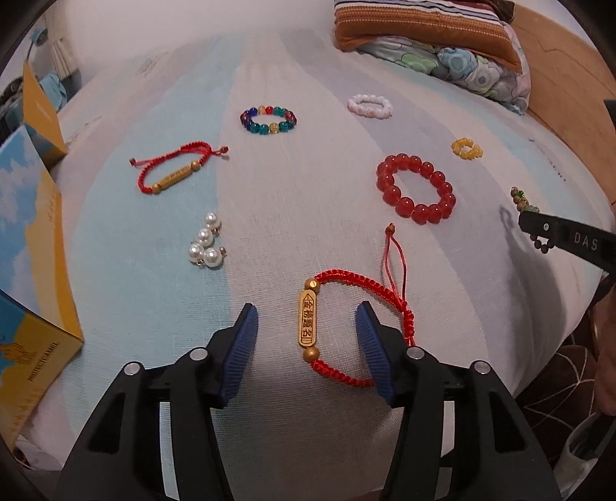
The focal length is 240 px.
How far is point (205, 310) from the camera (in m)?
0.120
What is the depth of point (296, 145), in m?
0.197
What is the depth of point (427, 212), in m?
0.159
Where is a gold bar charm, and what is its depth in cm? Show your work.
Location: (307, 334)
Endpoints: (307, 289), (307, 347)
Apparent size = 347 - 289 = 58 px
Physical size ≈ 3.0 cm
Depth = focal length * physical size / apparent size = 240 * 3.0 / 58 = 12.4 cm
